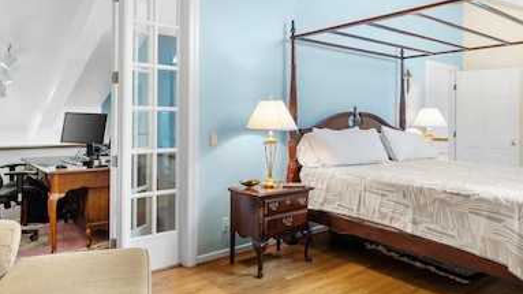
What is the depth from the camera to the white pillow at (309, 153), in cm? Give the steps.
Edges: (304, 133), (317, 167)
Physical size across the view ≈ 33.9 cm
Size in the image = √((317 − 304)² + (167 − 133)²) = 36 px
Focal length ≈ 410 px
Depth = focal length × physical size ÷ size in the image = 410 × 33.9 ÷ 36 = 386.1 cm
